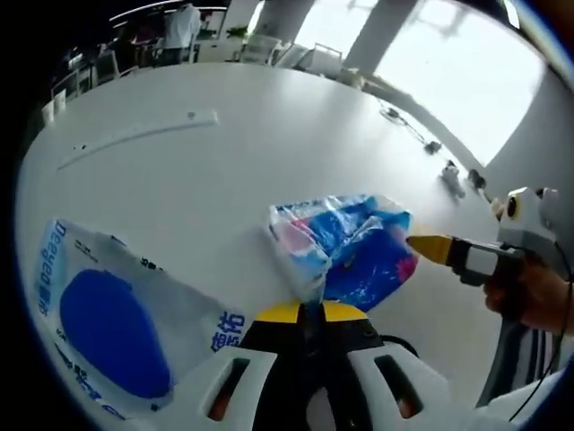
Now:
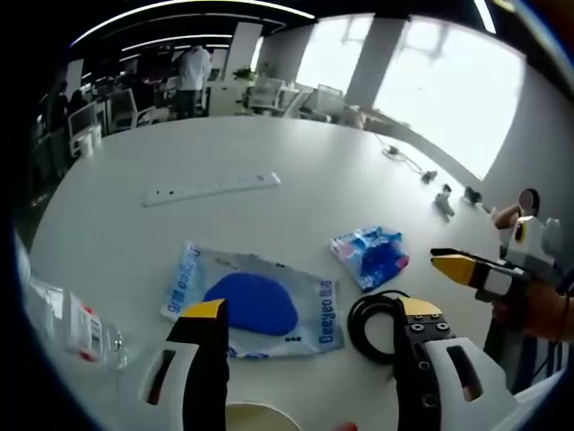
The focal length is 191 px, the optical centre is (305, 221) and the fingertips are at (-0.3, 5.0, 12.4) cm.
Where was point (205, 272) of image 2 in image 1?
[68, 262]
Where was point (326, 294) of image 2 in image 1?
[228, 344]
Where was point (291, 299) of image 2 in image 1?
[157, 335]
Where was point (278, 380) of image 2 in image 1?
out of view
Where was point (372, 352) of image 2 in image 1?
out of view
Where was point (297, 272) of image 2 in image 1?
[177, 284]
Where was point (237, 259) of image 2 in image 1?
[96, 245]
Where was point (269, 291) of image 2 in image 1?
[123, 311]
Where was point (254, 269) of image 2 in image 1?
[115, 266]
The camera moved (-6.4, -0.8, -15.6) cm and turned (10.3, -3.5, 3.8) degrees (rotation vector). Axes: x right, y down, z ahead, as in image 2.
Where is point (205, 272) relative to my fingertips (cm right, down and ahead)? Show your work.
Match in image 1: (68, 262)
Lens distortion: too large to triangulate
Estimated depth ~ 20.9 cm
Right of the camera ~ -12.4 cm
Down from the camera ~ 6.3 cm
From the fingertips = (right, down, depth) - fingertips = (-12.4, 6.3, 20.9) - (-0.3, 5.0, 12.4) = (-12.1, 1.3, 8.5) cm
If I closed now, would that point be between the fingertips? no
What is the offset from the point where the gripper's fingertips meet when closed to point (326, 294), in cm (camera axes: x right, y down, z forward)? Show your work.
Match in image 1: (228, 344)
Lens distortion: too large to triangulate
Estimated depth ~ 23.4 cm
Right of the camera ~ 2.8 cm
Down from the camera ~ 9.3 cm
From the fingertips = (right, down, depth) - fingertips = (2.8, 9.3, 23.4) - (-0.3, 5.0, 12.4) = (3.1, 4.3, 11.0) cm
If I closed now, would that point be between the fingertips? no
